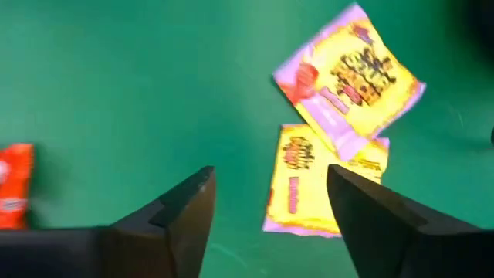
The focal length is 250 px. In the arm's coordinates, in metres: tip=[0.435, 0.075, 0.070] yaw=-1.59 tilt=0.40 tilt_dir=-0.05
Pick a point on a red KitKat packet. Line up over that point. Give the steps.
Red KitKat packet: at (16, 155)
Going straight down, the gripper lands at: (259, 167)
Error right in the image ≈ -0.159 m
Error up in the image ≈ 0.008 m
Image right, in the arm's axes = (cos(yaw), sin(yaw)) = (cos(-1.59), sin(-1.59)) = (-0.019, -1.000)
Image up, in the arm's axes = (-sin(yaw), cos(yaw)) = (1.000, -0.019)
Move = error right · image right + error up · image up = -0.159 · (-0.019, -1.000) + 0.008 · (1.000, -0.019) = (0.011, 0.159) m
New position = tip + move = (0.435, 0.075) + (0.011, 0.159) = (0.446, 0.234) m
Length of the move = √(0.011² + 0.159²) = 0.159 m
Lined up before moving (within 0.02 m)? 0.159 ≥ 0.02, so no
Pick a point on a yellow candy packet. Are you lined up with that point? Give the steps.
Yellow candy packet: at (350, 89)
Going straight down, the gripper lands at: (259, 167)
Error right in the image ≈ 0.063 m
Error up in the image ≈ 0.055 m
Image right, in the arm's axes = (cos(yaw), sin(yaw)) = (cos(-1.59), sin(-1.59)) = (-0.019, -1.000)
Image up, in the arm's axes = (-sin(yaw), cos(yaw)) = (1.000, -0.019)
Move = error right · image right + error up · image up = 0.063 · (-0.019, -1.000) + 0.055 · (1.000, -0.019) = (0.054, -0.064) m
New position = tip + move = (0.435, 0.075) + (0.054, -0.064) = (0.489, 0.011) m
Length of the move = √(0.054² + (-0.064)²) = 0.084 m
Lined up (within 0.02 m)? 0.084 ≥ 0.02, so no
